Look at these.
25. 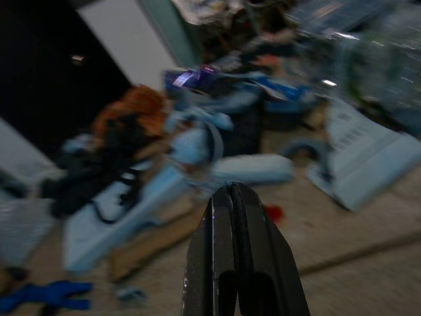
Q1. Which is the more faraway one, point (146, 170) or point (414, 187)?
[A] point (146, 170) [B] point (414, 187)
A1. A

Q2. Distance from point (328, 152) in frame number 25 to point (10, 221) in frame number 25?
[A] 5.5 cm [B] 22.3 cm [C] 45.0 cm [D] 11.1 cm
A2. C

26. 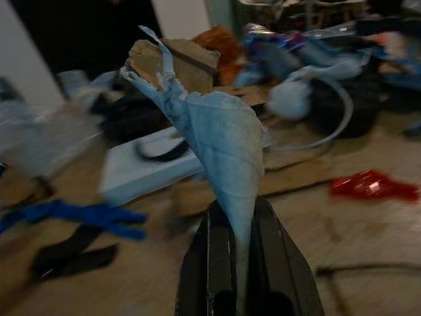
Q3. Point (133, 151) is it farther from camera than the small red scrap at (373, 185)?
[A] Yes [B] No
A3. A

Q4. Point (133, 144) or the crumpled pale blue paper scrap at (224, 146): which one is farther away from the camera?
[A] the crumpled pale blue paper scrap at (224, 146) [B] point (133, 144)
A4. B

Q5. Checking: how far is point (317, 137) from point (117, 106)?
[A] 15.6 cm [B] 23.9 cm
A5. B

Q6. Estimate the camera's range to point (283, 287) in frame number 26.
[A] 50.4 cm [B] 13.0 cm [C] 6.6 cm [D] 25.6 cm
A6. C

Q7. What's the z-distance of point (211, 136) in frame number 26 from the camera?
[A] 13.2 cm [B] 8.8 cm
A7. B

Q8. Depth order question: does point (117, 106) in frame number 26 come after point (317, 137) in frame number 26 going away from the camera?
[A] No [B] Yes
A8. B

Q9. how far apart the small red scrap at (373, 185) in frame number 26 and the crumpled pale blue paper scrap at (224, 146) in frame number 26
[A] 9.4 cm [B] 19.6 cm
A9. B

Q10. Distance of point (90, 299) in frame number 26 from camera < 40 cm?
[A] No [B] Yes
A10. B

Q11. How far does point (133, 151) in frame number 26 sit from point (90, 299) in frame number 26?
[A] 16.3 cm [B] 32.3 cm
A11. A

